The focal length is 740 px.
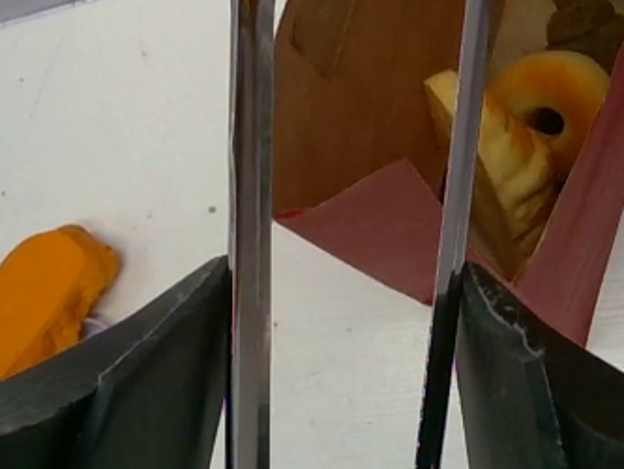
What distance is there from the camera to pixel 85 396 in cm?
8.2

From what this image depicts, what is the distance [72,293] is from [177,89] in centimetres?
18.7

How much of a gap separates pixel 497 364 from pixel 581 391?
1.7 centimetres

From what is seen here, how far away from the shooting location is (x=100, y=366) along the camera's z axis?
0.305 feet

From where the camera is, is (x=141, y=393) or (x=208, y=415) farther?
(x=208, y=415)

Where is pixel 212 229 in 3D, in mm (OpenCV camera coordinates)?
(-76, -4, 583)

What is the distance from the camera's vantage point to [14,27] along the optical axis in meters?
0.704

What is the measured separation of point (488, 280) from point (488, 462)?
3.4 cm

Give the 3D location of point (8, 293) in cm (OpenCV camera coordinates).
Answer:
(-22.7, 4.4, 57.4)

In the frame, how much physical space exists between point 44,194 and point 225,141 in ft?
0.572

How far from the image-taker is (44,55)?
0.683m

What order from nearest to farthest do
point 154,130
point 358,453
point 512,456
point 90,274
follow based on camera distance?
point 512,456 < point 358,453 < point 90,274 < point 154,130

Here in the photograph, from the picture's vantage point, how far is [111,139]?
0.636 metres

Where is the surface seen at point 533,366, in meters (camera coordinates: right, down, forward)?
(0.027, 0.016, 0.088)

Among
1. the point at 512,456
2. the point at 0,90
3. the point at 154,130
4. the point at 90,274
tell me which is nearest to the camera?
the point at 512,456

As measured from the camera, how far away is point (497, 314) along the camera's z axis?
0.110 meters

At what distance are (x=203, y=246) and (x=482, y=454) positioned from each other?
1.591 feet

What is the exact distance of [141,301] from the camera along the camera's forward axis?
0.593 m

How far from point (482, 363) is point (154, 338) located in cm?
4.8

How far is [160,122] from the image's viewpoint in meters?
0.622

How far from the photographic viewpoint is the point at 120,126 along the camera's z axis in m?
0.635

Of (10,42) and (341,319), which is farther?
(10,42)

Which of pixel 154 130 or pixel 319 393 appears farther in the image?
pixel 154 130
